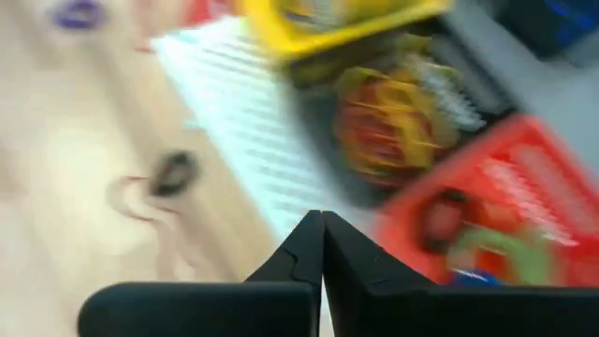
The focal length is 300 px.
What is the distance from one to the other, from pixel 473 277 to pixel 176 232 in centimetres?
27.3

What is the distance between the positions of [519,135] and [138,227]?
13.84 inches

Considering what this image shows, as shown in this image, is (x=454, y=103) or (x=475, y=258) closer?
(x=475, y=258)

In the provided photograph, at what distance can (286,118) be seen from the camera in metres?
0.236

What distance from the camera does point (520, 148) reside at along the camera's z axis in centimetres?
22.5

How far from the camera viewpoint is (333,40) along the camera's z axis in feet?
0.665

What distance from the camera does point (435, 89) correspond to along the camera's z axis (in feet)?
0.845

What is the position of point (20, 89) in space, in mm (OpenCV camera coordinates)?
(-315, -92, 341)

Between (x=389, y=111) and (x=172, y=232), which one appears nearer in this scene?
(x=389, y=111)

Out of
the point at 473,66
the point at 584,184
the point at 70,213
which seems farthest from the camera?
the point at 70,213

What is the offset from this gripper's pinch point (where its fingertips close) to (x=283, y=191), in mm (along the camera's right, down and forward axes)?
(-20, -4, 105)

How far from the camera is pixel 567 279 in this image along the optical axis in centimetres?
21.2

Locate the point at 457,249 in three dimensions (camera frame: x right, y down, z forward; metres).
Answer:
(0.116, 0.058, 0.219)

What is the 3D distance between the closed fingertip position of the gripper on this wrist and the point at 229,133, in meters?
0.136

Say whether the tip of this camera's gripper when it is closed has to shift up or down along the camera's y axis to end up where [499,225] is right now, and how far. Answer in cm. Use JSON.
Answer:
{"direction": "down", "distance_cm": 2.2}

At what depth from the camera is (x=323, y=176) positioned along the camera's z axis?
0.224 metres

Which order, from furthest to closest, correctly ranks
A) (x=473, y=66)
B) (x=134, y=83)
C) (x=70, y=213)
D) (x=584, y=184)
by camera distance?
1. (x=134, y=83)
2. (x=70, y=213)
3. (x=473, y=66)
4. (x=584, y=184)

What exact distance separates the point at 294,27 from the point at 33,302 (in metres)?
0.344

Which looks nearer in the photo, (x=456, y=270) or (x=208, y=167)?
(x=456, y=270)

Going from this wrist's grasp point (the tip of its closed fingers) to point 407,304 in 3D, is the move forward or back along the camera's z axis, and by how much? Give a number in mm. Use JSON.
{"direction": "back", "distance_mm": 66}

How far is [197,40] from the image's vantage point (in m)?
0.246

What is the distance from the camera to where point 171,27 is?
1.354ft

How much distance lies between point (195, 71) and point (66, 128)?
206 millimetres

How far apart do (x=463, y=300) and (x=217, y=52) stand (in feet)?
0.829

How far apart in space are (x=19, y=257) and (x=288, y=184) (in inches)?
10.82

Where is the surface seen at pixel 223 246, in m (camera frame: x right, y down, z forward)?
(-0.079, 0.082, 0.323)

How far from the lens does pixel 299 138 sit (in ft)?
0.760
